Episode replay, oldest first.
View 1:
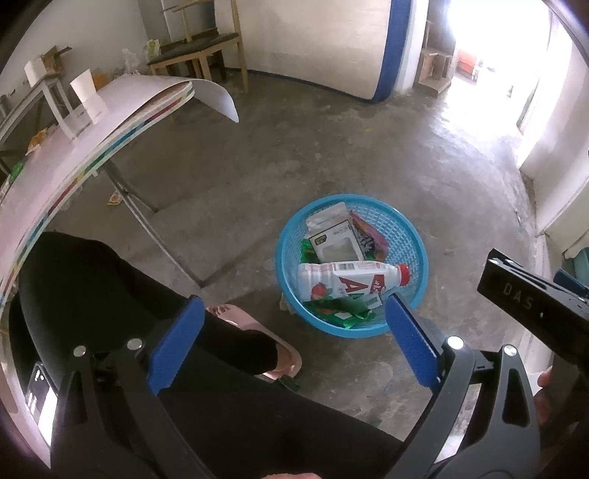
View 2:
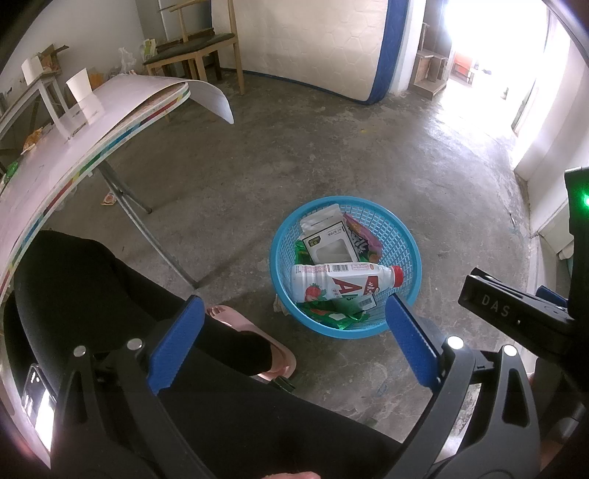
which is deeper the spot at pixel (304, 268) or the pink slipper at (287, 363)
pink slipper at (287, 363)
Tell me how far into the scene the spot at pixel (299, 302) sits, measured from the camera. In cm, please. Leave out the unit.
38.2
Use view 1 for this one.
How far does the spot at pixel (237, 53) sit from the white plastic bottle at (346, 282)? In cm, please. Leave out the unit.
190.7
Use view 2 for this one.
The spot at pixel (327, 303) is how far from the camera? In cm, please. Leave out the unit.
41.9
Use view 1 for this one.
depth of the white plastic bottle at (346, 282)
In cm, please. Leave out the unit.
36.0
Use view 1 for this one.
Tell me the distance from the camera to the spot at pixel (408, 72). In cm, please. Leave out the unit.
102.0
